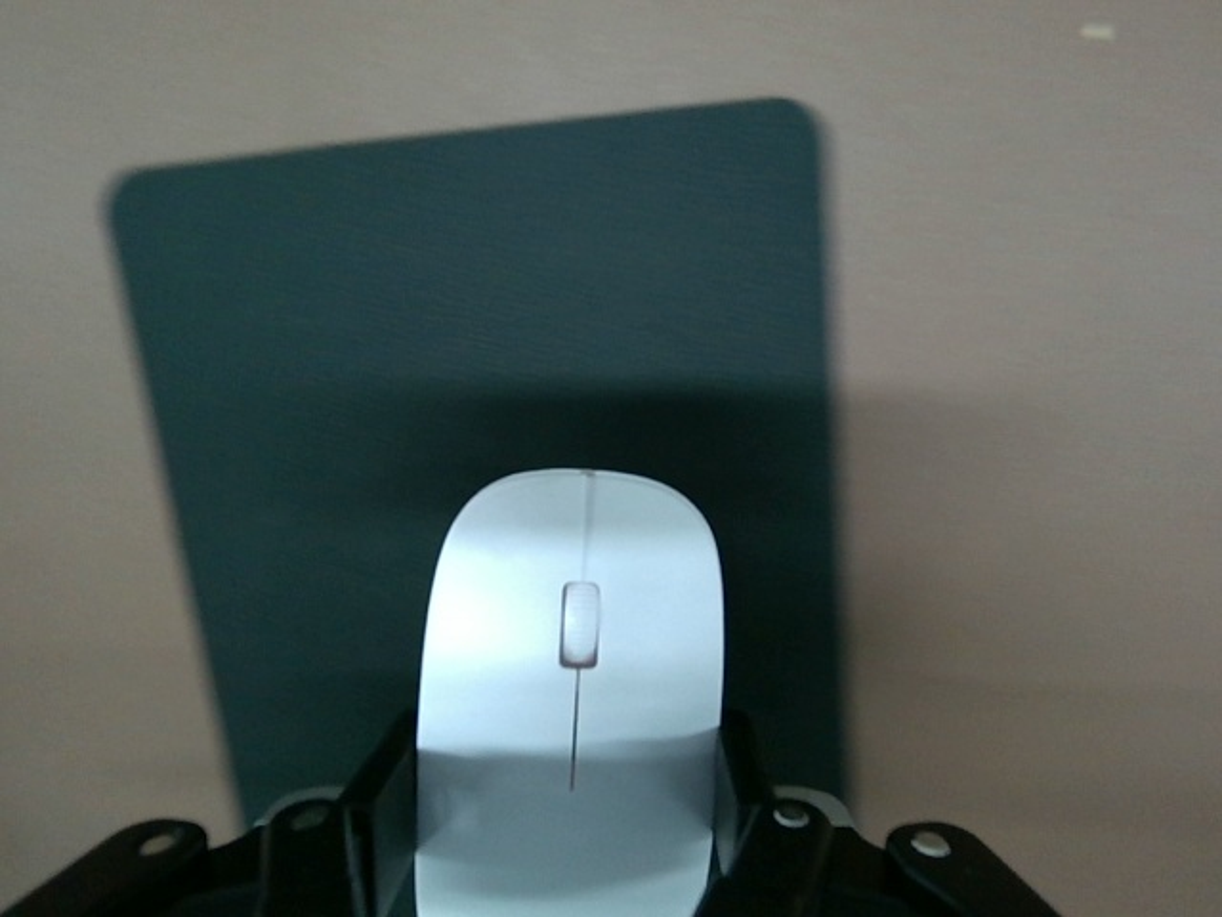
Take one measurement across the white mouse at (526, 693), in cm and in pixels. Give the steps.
True size ≈ 5.4 cm
Opposite edges: (421, 691), (720, 698)
Size in pixels = sqrt((720 - 421)^2 + (698 - 691)^2) = 299 px
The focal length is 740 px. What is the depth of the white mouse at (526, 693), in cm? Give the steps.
Distance from the camera = focal length * true size / size in pixels = 740 * 5.4 / 299 = 13.4 cm
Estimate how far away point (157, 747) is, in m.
0.195
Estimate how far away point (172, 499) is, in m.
0.181
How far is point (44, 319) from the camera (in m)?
0.173
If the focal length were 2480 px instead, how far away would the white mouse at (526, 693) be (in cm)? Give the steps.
Distance from the camera = focal length * true size / size in pixels = 2480 * 5.4 / 299 = 44.8 cm
